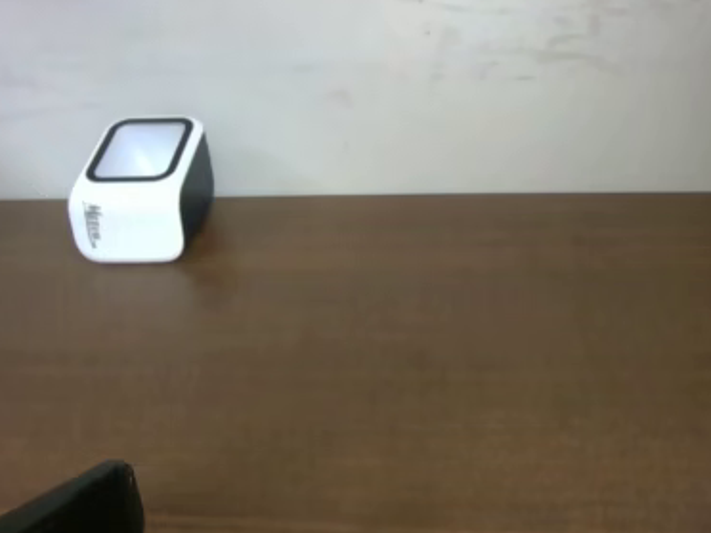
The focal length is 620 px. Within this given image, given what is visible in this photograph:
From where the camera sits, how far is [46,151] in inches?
26.13

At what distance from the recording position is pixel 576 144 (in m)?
0.586

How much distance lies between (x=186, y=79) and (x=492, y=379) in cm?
41.7

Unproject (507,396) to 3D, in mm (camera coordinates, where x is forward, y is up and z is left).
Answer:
(356, -76, -90)

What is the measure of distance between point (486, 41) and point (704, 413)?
14.74 inches

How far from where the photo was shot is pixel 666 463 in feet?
0.985

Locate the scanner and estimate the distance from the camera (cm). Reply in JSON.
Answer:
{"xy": [140, 190], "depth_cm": 51.8}

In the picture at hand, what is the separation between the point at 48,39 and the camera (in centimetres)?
60.7

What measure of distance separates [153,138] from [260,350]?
9.87 inches

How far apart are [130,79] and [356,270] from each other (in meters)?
0.298

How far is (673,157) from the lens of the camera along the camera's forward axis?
57.8 cm

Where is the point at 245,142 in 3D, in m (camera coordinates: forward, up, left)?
(0.631, 0.122, 0.105)

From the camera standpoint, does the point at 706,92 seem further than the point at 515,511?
Yes

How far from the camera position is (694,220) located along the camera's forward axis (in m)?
0.531

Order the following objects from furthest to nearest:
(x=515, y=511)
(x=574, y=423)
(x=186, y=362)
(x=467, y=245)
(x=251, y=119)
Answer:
1. (x=251, y=119)
2. (x=467, y=245)
3. (x=186, y=362)
4. (x=574, y=423)
5. (x=515, y=511)

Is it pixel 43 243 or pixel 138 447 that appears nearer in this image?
pixel 138 447

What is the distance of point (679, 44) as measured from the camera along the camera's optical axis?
0.528 meters

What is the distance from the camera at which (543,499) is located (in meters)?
0.290
